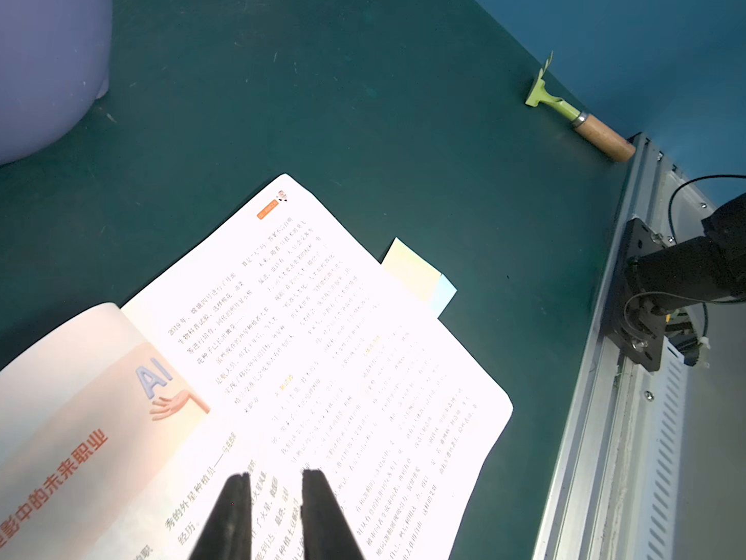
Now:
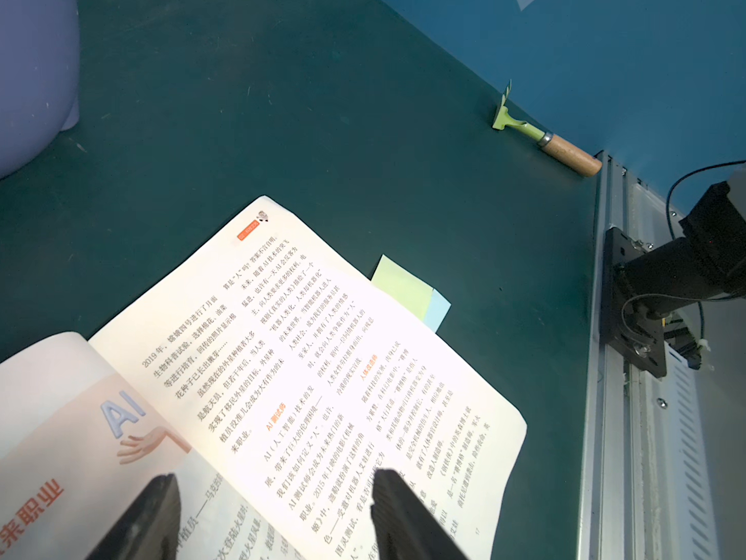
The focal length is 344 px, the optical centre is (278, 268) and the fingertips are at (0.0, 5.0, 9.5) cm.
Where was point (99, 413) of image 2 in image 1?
[134, 376]
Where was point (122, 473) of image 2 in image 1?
[154, 428]
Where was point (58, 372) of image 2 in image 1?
[100, 340]
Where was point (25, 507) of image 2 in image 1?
[77, 449]
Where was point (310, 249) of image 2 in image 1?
[325, 231]
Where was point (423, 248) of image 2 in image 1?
[436, 232]
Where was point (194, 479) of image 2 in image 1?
[213, 436]
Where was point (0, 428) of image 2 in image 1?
[55, 385]
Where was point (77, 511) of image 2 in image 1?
[119, 456]
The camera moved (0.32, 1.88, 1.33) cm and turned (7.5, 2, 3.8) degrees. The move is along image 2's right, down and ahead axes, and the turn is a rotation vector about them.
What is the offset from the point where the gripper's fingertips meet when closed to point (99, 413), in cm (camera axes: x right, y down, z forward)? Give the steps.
In image 1: (134, 376)
Lens distortion: small
With the camera's turn undone = (134, 376) rotated by (-7.5, -2, -3.8) degrees = (121, 441)
Parallax in y = 441 - 413 = 28 px
Pixels from centre = 441 - 268 = 173 px
Depth = (focal length × move down - pixels from centre × move ahead) / parallax = (344 × 1.88 - 173 × 1.33) / 28 = (646.72 - 230.09) / 28 = 416.63 / 28 = 14.9 cm
Right of the camera ≈ -7.8 cm
Down from the camera ≈ 5.9 cm
From the fingertips = (right, down, depth) - fingertips = (-7.8, 5.9, 14.9) - (0.0, 5.0, 9.5) = (-7.8, 0.9, 5.4) cm
If I closed now, would that point be between the fingertips? no
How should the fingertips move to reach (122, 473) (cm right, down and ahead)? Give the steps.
In image 1: (154, 428)
Lens distortion: small
With the camera's turn undone = (154, 428) rotated by (-7.5, -2, -3.8) degrees = (144, 499)
Parallax in y = 499 - 473 = 26 px
Pixels from centre = 499 - 268 = 231 px
Depth = (focal length × move down - pixels from centre × move ahead) / parallax = (344 × 1.88 - 231 × 1.33) / 26 = (646.72 - 307.23) / 26 = 339.49 / 26 = 13.1 cm
Right of the camera ≈ -5.9 cm
Down from the camera ≈ 7.3 cm
From the fingertips = (right, down, depth) - fingertips = (-5.9, 7.3, 13.1) - (0.0, 5.0, 9.5) = (-5.9, 2.3, 3.6) cm
If I closed now, would that point be between the fingertips? no
